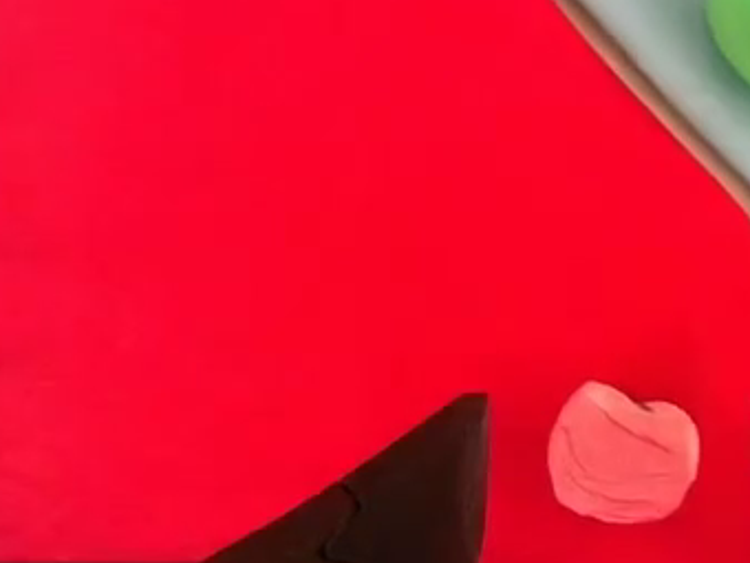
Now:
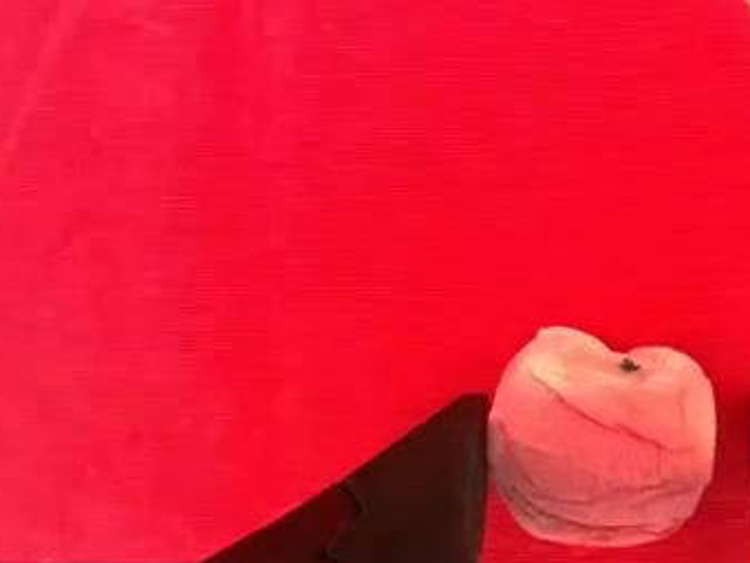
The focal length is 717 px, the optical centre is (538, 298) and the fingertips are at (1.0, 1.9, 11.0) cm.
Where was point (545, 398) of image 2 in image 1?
[597, 413]
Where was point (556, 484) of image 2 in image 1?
[599, 469]
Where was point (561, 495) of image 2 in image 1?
[600, 476]
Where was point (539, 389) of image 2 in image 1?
[593, 408]
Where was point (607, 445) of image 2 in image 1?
[634, 446]
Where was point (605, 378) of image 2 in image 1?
[634, 409]
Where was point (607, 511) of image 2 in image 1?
[630, 489]
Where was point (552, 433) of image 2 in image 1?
[599, 435]
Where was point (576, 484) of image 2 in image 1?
[612, 469]
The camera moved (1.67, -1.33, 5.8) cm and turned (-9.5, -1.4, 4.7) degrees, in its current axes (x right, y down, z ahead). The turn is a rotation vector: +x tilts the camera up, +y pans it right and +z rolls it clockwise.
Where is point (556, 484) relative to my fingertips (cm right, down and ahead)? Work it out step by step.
Same point in image 1: (599, 469)
Lens distortion: small
With the camera's turn undone = (599, 469) rotated by (9.5, 1.4, -4.7) degrees = (624, 341)
Disparity in y = 341 - 484 = -143 px
Pixels from centre = 341 - 298 = 43 px
Depth = (focal length × move down - pixels from centre × move ahead) / disparity = (717 × (-1.33) - 43 × 5.8) / (-143) = (-953.61 - 249.4) / (-143) = -1203.01 / (-143) = 8.4 cm
Right of the camera = (x - centre x) × depth / focal length = (556 - 538) × 8.4 / 717 = 0.2 cm
Down from the camera = (y - centre y) × depth / focal length = (484 - 298) × 8.4 / 717 = 2.2 cm
Offset = (right, down, depth) - fingertips = (0.2, 2.2, 8.4) - (1.0, 1.9, 11.0) = (-0.8, 0.3, -2.6) cm
Between the fingers? maybe
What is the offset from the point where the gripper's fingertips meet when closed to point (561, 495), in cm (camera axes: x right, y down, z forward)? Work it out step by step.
Same point in image 1: (600, 476)
Lens distortion: small
With the camera's turn undone = (600, 476) rotated by (9.5, 1.4, -4.7) degrees = (625, 348)
Disparity in y = 348 - 495 = -147 px
Pixels from centre = 348 - 298 = 50 px
Depth = (focal length × move down - pixels from centre × move ahead) / disparity = (717 × (-1.33) - 50 × 5.8) / (-147) = (-953.61 - 290) / (-147) = -1243.61 / (-147) = 8.5 cm
Right of the camera = (x - centre x) × depth / focal length = (561 - 538) × 8.5 / 717 = 0.3 cm
Down from the camera = (y - centre y) × depth / focal length = (495 - 298) × 8.5 / 717 = 2.3 cm
Offset = (right, down, depth) - fingertips = (0.3, 2.3, 8.5) - (1.0, 1.9, 11.0) = (-0.7, 0.4, -2.5) cm
Between the fingers? maybe
